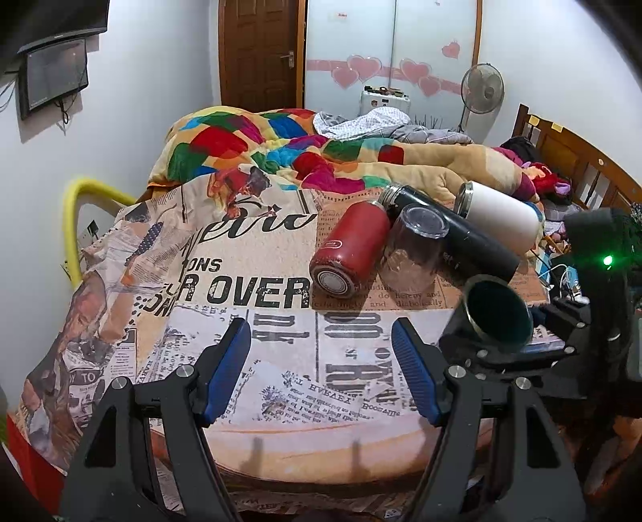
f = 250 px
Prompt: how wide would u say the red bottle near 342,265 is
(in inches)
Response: 2.2 inches

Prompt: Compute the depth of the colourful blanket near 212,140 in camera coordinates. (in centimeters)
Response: 61.5 centimeters

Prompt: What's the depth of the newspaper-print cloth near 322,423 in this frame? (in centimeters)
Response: 17.7 centimeters

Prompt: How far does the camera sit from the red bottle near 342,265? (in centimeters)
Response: 22.7 centimeters

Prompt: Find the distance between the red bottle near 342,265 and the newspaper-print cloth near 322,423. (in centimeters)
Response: 14.4 centimeters

